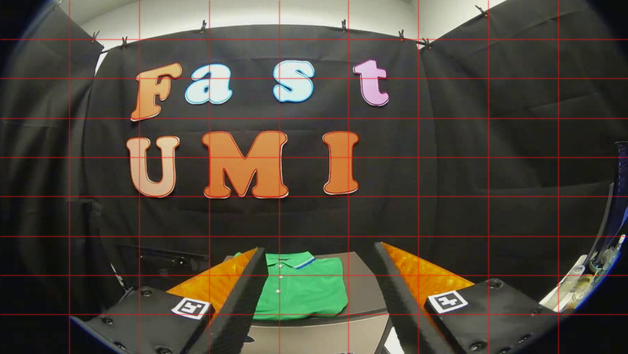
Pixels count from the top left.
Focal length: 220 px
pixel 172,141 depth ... 882mm
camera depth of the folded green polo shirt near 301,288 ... 407mm
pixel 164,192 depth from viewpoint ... 885mm
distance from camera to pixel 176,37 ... 867mm
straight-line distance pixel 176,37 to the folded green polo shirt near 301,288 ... 1502mm
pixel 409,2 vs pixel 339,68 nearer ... Pixel 339,68
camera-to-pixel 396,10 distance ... 1373mm
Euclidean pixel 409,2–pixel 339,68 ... 1663mm
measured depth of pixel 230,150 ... 931mm
